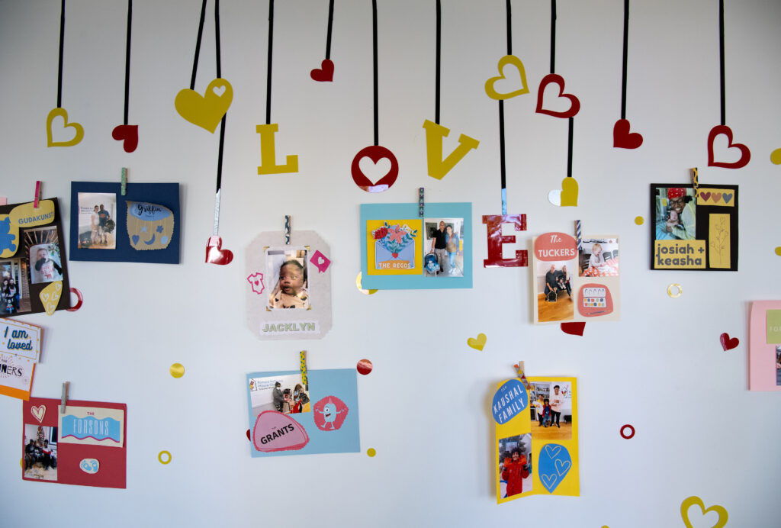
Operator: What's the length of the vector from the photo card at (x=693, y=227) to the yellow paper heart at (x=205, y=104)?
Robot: My estimate is 132.1 cm.
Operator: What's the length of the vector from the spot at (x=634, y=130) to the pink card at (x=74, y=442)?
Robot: My estimate is 170.7 cm.
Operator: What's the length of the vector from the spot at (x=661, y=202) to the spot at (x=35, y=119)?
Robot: My estimate is 168.5 cm.
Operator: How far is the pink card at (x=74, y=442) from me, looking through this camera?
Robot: It's 117.7 cm away.
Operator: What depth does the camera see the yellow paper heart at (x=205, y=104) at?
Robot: Depth: 115.3 cm.
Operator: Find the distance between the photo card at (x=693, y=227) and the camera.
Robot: I'd say 114.9 cm.
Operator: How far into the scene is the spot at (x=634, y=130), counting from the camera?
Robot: The depth is 115.7 cm.
